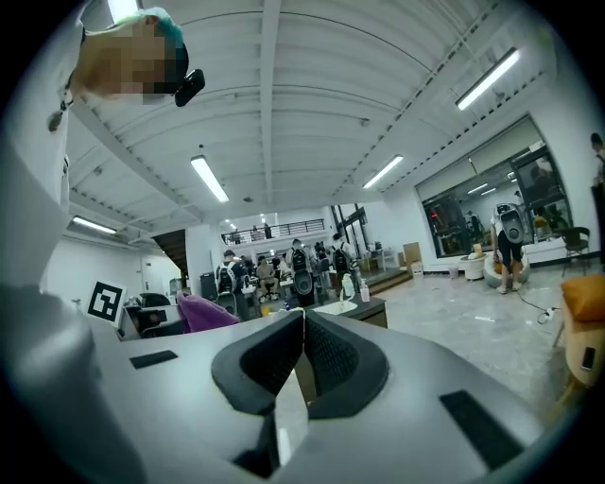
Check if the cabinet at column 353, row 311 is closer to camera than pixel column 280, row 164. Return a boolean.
true
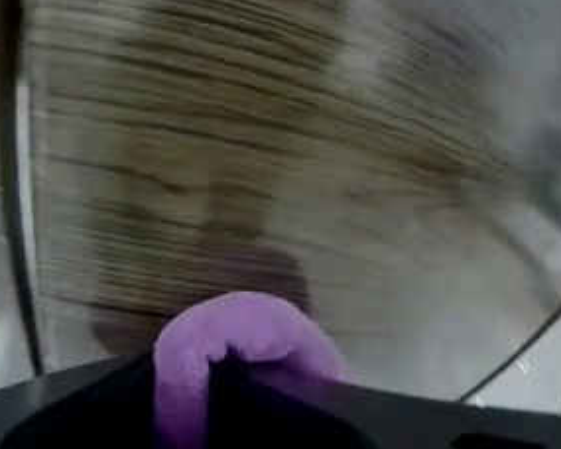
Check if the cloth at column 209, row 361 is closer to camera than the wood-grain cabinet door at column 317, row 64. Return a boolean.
false
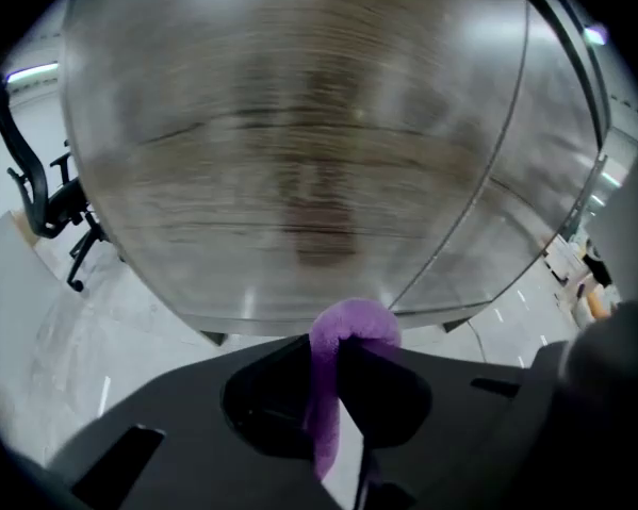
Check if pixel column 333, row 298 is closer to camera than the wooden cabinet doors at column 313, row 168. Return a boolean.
false
